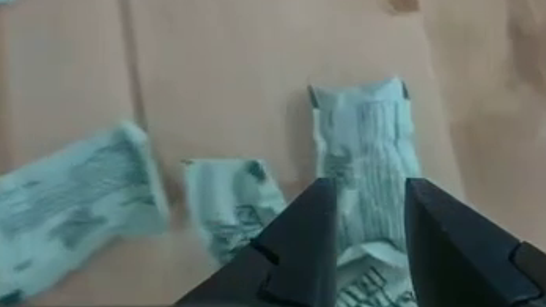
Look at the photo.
Input: Estimate how far from the lens the spot at <414, 33> is. Reply in plain English.
Output: The camera's distance to the spot at <414, 33> comes out to 0.148 metres.
Input: Please report the distance between the lens and the spot at <222, 92>. Reply in plain English.
Output: The spot at <222, 92> sits 0.147 metres from the camera.
Input: What's the camera's distance to the spot at <41, 219>? Reply in plain English.
Output: The depth at the spot at <41, 219> is 0.140 metres.
Input: The spot at <523, 252> is how far from the spot at <414, 33>? Reply in plain English.
Output: Measured in 3D, the distance from the spot at <414, 33> to the spot at <523, 252> is 0.094 metres.
Input: Is the spot at <213, 40> in front of the spot at <324, 246>, as seen from the camera?
Output: No
